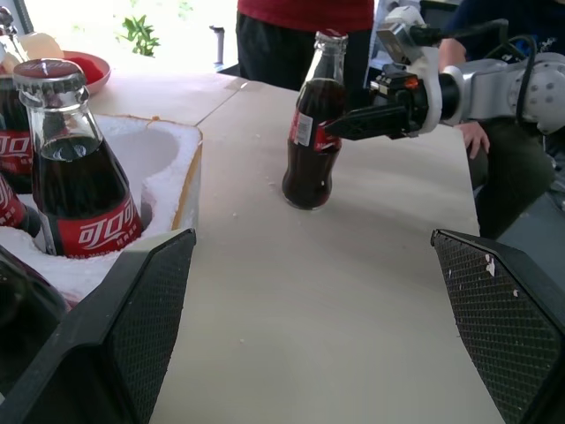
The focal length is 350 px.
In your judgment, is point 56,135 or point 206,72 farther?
point 206,72

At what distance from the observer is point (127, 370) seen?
62mm

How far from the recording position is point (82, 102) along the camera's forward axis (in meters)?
0.167

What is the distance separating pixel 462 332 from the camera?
8.8 centimetres

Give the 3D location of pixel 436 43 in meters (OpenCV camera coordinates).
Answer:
(0.145, -0.159, 0.323)

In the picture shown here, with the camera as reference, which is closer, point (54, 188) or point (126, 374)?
point (126, 374)

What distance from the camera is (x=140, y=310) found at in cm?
6.7

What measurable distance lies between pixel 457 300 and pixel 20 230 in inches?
8.96

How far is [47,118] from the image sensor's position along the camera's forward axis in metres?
0.164

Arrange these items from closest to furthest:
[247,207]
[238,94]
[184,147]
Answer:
[184,147], [247,207], [238,94]

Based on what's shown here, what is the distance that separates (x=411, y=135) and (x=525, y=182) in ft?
2.231

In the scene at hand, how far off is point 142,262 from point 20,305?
0.295 ft

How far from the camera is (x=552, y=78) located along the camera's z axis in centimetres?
30.9

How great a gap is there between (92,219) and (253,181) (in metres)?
0.243

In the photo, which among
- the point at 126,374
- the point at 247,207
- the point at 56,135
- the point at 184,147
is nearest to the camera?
the point at 126,374

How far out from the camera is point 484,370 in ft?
0.254

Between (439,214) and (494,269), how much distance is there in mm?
364

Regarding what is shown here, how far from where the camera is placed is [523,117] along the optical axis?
330 mm

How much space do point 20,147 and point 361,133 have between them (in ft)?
0.909

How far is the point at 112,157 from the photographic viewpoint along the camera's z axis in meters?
0.194

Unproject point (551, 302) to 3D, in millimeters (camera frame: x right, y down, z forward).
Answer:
(49, 16, 63)

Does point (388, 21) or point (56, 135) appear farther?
point (388, 21)

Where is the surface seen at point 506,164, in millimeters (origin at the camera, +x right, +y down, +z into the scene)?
(548, -120, 843)
